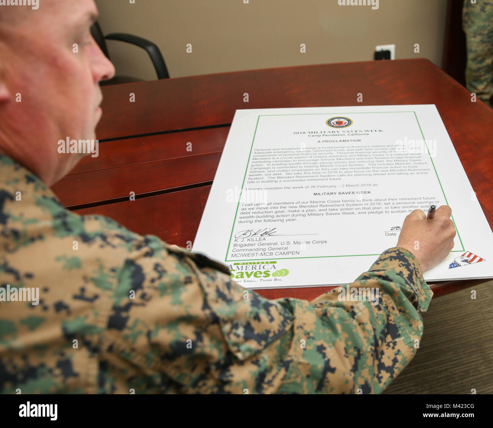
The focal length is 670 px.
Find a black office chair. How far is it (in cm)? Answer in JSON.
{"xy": [133, 41], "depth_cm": 290.8}
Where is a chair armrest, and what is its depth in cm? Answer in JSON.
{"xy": [147, 47], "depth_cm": 277.8}
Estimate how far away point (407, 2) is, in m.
3.608
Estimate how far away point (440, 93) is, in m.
2.050
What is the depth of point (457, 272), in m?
1.422
